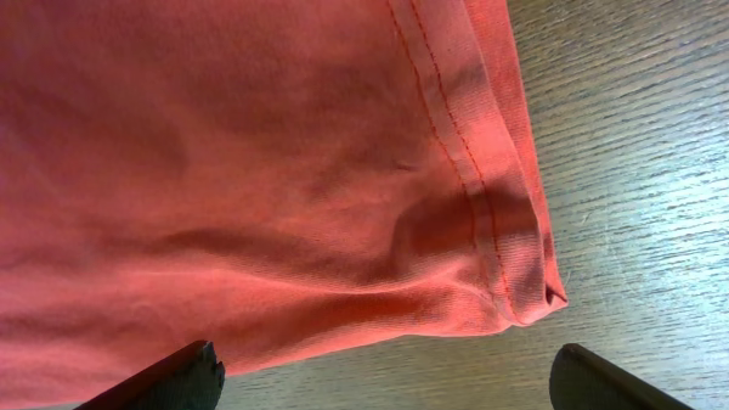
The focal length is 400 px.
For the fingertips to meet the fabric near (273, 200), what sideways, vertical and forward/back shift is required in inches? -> 1.6 inches to the left; 0.7 inches up; 2.3 inches forward
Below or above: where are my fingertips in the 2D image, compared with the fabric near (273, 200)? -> below
